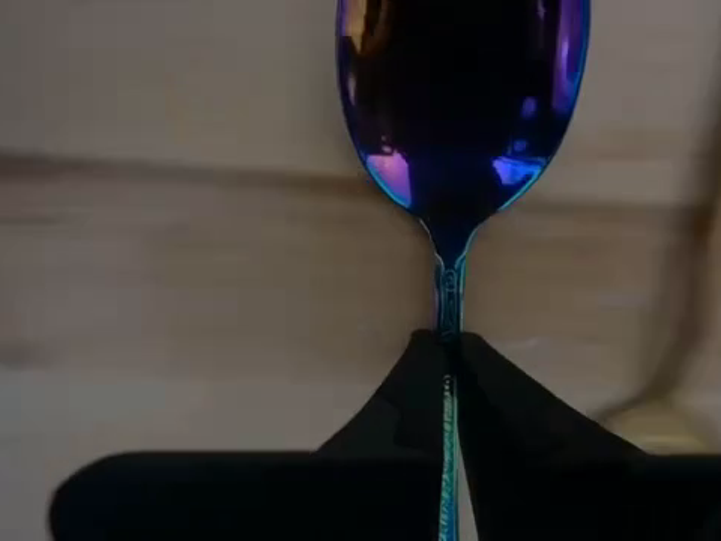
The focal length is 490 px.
Can you tell how far the rainbow spoon near column 460, row 122 is from the camera in centimetres? Number only.
9.1
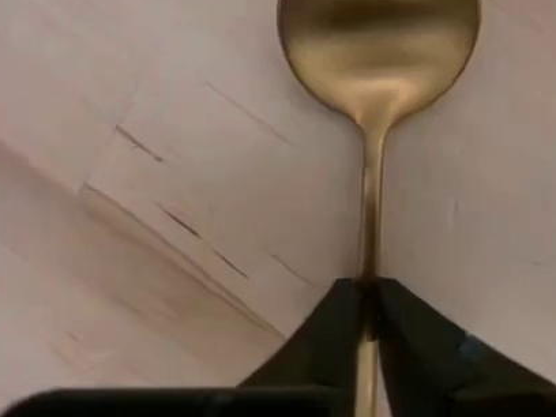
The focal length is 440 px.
Can you tell how far the gold spoon near column 378, row 33 is from the camera in centimetres? Number only.
8.8
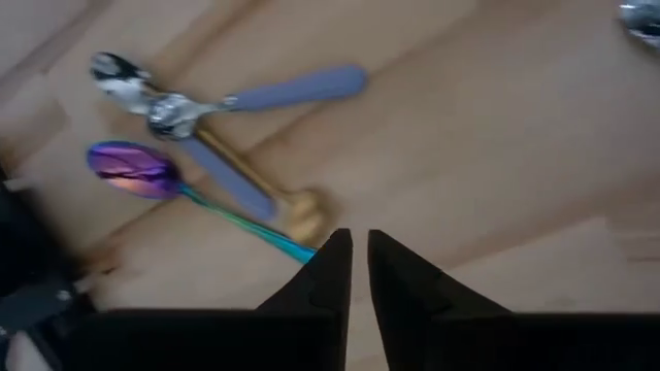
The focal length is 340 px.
Can you tell how far the matte lavender handle near column 299, row 90 is from the camera in centimetres? Number only.
21.4
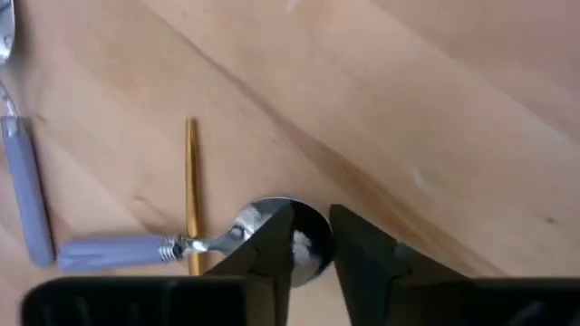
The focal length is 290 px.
Can you tell how far the surface at column 223, row 177 is from the camera in centimetres? Number only.
12.7
